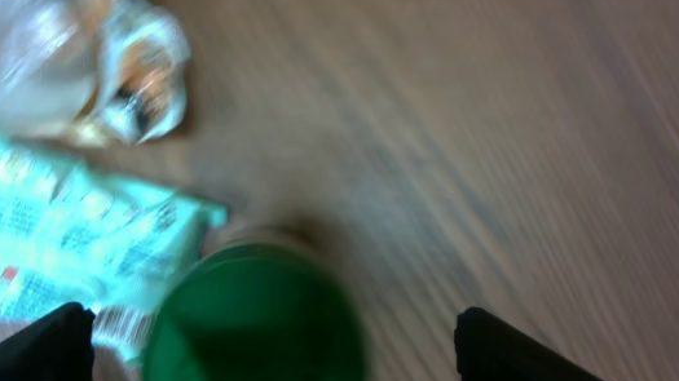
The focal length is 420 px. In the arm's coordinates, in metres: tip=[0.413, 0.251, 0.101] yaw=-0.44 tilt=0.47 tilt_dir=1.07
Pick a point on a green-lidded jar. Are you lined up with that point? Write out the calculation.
Green-lidded jar: at (258, 345)
Where the gripper would land: (282, 303)
Offset right in the picture ≈ -0.007 m
Offset up in the picture ≈ -0.012 m
Picture right, in the arm's axes = (cos(yaw), sin(yaw)) = (cos(-0.44), sin(-0.44)) = (0.905, -0.426)
Picture up, in the arm's axes = (-sin(yaw), cos(yaw)) = (0.426, 0.905)
Move = offset right × picture right + offset up × picture up = -0.007 × (0.905, -0.426) + (-0.012) × (0.426, 0.905) = (-0.011, -0.008) m
Target = tip + move = (0.413, 0.251) + (-0.011, -0.008) = (0.402, 0.243) m
Distance to move = √((-0.011)² + (-0.008)²) = 0.014 m
Lined up (within 0.02 m)? 0.014 < 0.02, so yes
